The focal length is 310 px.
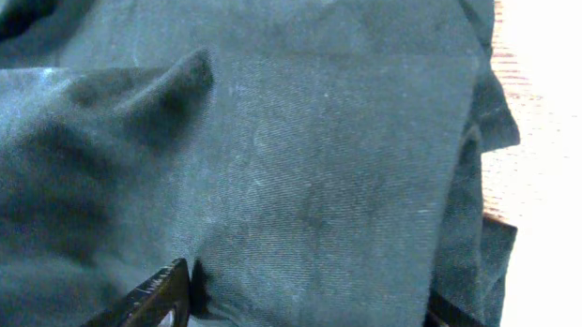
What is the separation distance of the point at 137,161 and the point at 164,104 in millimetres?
31

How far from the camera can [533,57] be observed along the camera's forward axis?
0.301 ft

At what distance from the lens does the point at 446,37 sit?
4.09 inches

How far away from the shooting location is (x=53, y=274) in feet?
0.489

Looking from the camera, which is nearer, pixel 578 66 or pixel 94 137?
pixel 578 66

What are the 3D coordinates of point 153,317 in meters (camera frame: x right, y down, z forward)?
(-0.031, 0.035, 0.068)

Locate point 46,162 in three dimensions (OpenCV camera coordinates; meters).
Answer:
(-0.112, 0.000, 0.137)

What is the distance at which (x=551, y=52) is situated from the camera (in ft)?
0.295

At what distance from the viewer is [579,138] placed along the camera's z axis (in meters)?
0.088

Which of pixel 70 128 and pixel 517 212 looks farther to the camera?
pixel 70 128

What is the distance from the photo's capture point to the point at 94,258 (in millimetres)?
149

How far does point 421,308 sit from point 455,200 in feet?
0.154

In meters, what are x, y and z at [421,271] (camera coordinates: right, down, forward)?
(0.033, 0.027, 0.077)

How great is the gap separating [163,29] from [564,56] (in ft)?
0.532

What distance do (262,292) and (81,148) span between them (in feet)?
0.352

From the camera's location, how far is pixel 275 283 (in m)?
0.093

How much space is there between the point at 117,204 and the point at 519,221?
6.38 inches

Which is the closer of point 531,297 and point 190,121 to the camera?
point 531,297

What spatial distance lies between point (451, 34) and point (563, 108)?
0.040 meters

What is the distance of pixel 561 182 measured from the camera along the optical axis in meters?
0.090

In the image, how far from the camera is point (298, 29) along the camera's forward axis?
0.127 metres
